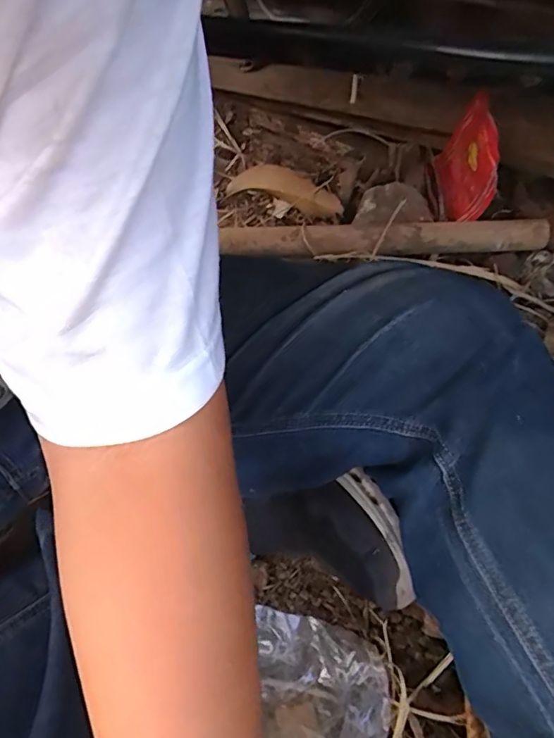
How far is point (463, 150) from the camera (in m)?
0.687
